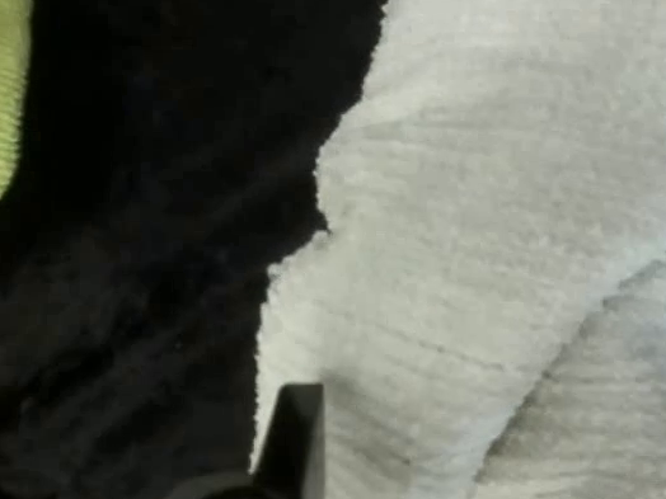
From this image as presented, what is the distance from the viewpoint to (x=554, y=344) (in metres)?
0.150

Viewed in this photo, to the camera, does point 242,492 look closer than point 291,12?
Yes

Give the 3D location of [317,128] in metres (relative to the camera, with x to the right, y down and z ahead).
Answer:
(-0.004, -0.030, 0.232)

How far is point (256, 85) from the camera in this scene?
23.4cm

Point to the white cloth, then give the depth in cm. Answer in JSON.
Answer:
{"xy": [562, 170], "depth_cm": 15.3}

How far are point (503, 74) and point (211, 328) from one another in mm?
109

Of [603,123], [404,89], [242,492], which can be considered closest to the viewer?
[242,492]

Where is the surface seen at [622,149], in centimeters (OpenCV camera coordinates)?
(4.8, -1.7, 15.2)

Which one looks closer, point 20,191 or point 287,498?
point 287,498

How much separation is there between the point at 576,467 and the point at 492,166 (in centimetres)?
5.4

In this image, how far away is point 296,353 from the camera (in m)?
0.169

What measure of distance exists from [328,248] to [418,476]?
4.3 cm

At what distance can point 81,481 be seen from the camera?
249mm

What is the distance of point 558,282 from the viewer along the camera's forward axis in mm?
149

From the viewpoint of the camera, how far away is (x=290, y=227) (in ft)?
0.771

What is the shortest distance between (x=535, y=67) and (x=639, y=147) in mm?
24

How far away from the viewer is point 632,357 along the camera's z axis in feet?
0.512

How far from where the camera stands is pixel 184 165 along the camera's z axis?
0.238 metres
